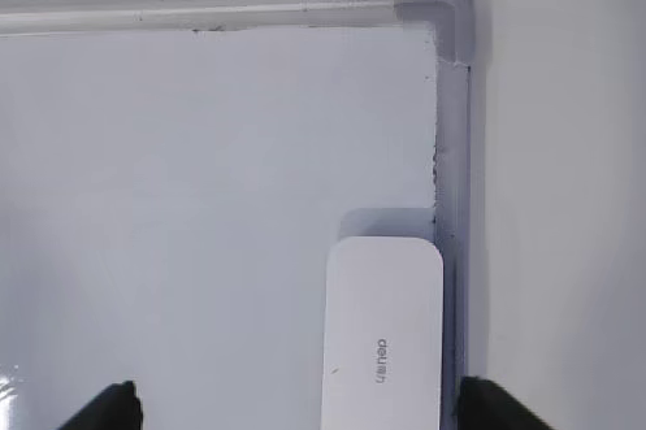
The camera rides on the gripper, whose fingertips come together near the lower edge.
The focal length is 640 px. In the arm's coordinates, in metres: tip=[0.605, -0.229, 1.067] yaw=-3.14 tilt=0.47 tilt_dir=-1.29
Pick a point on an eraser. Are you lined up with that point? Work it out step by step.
Eraser: pixel (384, 363)
Going straight down, the gripper lands at: (342, 344)
Offset right in the picture: about 0.021 m
Offset up in the picture: about -0.009 m
Picture right, in the arm's axes = (cos(yaw), sin(yaw)) = (cos(-3.14), sin(-3.14)) = (-1.000, -0.002)
Picture up, in the arm's axes = (-sin(yaw), cos(yaw)) = (0.002, -1.000)
Move = offset right * picture right + offset up * picture up = 0.021 * (-1.000, -0.002) + (-0.009) * (0.002, -1.000) = (-0.021, 0.009) m
Goal = tip + move = (0.605, -0.229) + (-0.021, 0.009) = (0.584, -0.220) m
Distance to move = sqrt((-0.021)^2 + 0.009^2) = 0.023 m
Lined up (within 0.02 m)? 0.023 >= 0.02, so no
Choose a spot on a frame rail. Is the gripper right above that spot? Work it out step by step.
Frame rail: pixel (451, 195)
Going straight down, the gripper lands at: (342, 344)
Offset right in the picture: about 0.060 m
Offset up in the picture: about 0.083 m
Picture right, in the arm's axes = (cos(yaw), sin(yaw)) = (cos(-3.14), sin(-3.14)) = (-1.000, -0.002)
Picture up, in the arm's axes = (-sin(yaw), cos(yaw)) = (0.002, -1.000)
Move = offset right * picture right + offset up * picture up = 0.060 * (-1.000, -0.002) + 0.083 * (0.002, -1.000) = (-0.060, -0.083) m
Goal = tip + move = (0.605, -0.229) + (-0.060, -0.083) = (0.545, -0.312) m
Distance to move = sqrt((-0.060)^2 + (-0.083)^2) = 0.102 m
Lined up (within 0.02 m)? 0.102 >= 0.02, so no
